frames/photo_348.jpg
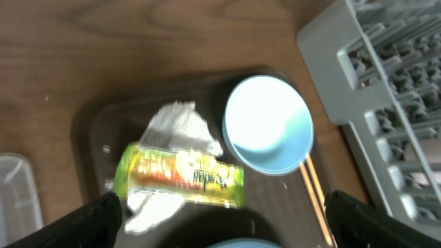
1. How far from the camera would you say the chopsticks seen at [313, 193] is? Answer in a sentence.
I'd estimate 317 mm.
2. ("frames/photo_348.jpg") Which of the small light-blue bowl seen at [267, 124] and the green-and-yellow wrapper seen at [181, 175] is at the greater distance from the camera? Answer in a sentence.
My answer is the small light-blue bowl.
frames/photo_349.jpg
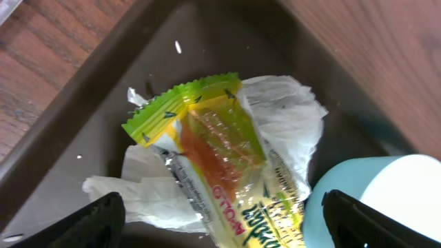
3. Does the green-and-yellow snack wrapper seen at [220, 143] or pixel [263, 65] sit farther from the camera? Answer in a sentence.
Pixel [263, 65] sits farther back.
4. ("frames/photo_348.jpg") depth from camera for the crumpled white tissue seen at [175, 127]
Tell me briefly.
Around 271 mm.
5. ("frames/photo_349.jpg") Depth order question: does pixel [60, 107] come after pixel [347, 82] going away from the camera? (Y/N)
N.
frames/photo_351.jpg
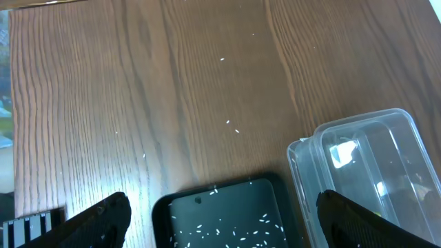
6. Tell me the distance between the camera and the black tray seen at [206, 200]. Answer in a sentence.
The black tray seen at [206, 200] sits about 332 mm away.
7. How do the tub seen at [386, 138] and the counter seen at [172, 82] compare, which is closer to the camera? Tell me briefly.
The tub.
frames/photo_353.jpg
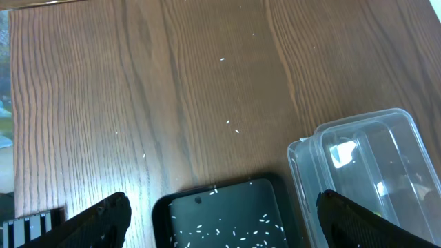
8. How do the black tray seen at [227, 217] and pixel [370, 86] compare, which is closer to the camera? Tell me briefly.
The black tray seen at [227, 217], it seems.
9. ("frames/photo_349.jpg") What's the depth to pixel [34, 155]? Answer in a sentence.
I'd estimate 110 mm.
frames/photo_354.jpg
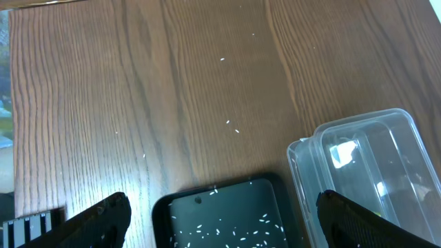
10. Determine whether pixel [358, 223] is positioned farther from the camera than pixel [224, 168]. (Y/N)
N.
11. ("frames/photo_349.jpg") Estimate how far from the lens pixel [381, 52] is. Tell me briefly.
Roughly 201 mm.
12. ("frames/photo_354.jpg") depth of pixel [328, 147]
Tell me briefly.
Looks like 358 mm.
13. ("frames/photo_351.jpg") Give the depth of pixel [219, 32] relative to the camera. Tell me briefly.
Around 397 mm.
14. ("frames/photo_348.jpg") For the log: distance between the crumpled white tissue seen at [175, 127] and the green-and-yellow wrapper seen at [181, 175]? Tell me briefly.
62 mm or so.
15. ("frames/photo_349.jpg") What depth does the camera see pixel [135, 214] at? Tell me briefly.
110 mm, roughly.
